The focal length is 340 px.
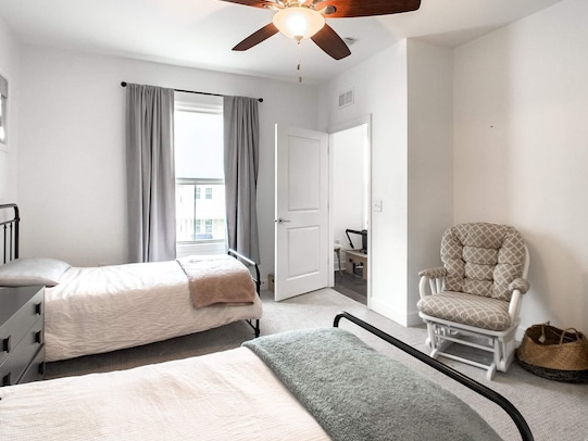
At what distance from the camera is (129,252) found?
3745 mm

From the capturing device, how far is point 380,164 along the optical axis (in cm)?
356

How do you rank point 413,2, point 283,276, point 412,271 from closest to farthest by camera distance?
point 413,2
point 412,271
point 283,276

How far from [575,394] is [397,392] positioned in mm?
1870

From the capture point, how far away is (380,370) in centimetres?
123

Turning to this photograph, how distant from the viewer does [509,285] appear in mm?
2596

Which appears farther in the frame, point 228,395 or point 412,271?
point 412,271

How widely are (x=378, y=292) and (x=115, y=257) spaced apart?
289cm

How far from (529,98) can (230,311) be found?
3052 millimetres

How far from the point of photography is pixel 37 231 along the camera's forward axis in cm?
349

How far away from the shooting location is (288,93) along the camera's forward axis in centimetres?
452

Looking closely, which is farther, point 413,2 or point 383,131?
point 383,131

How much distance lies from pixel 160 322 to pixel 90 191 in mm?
1938

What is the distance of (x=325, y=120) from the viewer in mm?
4574

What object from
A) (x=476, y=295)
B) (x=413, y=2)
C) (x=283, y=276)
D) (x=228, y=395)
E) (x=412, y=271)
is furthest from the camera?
(x=283, y=276)

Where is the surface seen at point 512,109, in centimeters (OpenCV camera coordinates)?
(193, -98, 293)

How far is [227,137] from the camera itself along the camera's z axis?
13.6ft

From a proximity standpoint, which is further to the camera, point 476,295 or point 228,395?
point 476,295

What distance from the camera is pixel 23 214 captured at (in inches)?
135

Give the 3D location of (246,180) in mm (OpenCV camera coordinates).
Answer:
(-590, -495, 4191)

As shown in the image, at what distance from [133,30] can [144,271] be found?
7.12 feet

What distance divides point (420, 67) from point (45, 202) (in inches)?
157

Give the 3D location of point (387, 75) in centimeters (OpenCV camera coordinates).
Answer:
(96, -149, 341)
